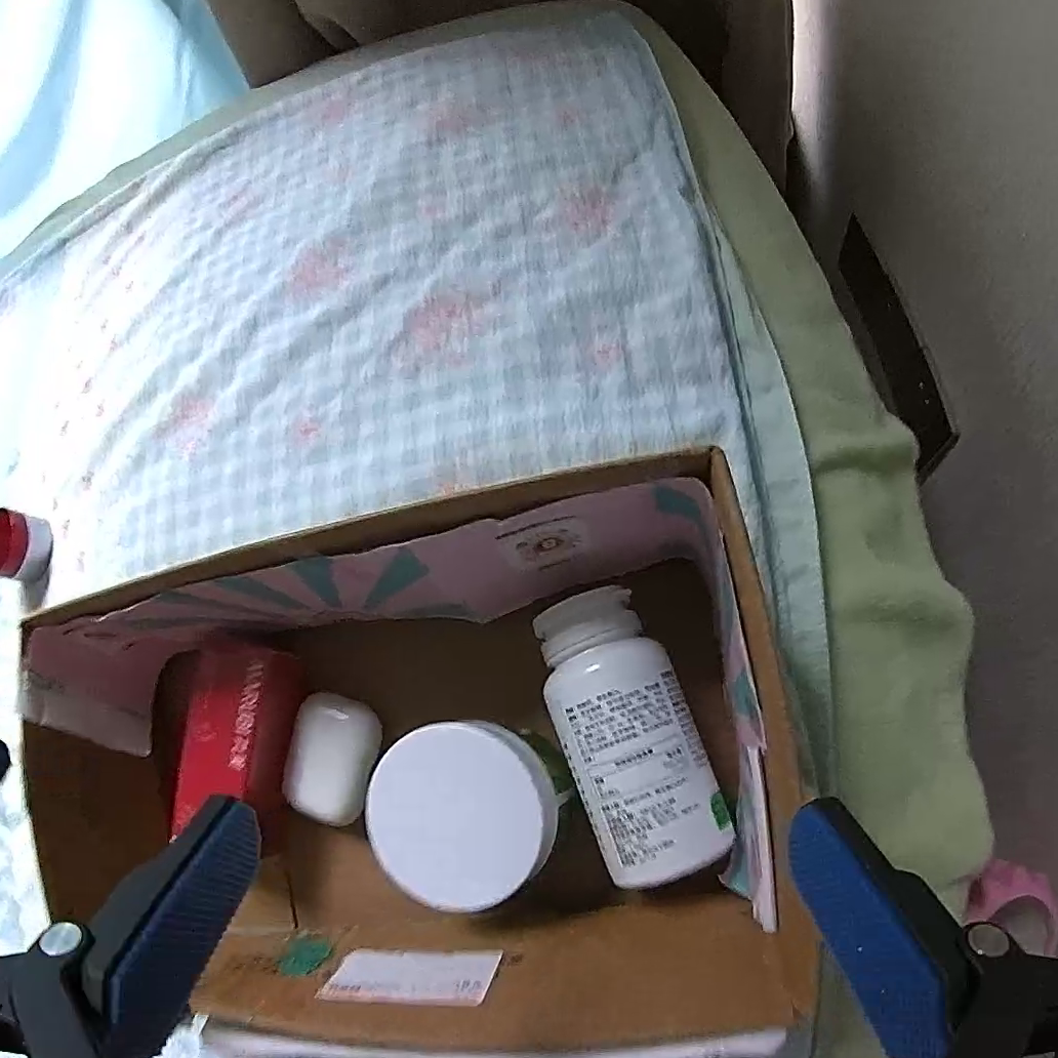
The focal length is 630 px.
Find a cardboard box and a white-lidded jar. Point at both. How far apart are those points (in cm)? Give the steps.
Cardboard box: at (520, 991), depth ≈ 18.1 cm
White-lidded jar: at (460, 814), depth ≈ 20.9 cm
Difference across the image ≈ 5.8 cm
Depth difference = 20.9 - 18.1 = 2.8 cm
Distance = sqrt(difference across the image^2 + depth difference^2) = sqrt(5.8^2 + 2.8^2) = 6.4 cm
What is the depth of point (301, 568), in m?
0.21
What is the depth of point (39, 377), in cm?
41.1
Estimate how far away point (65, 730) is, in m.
0.25
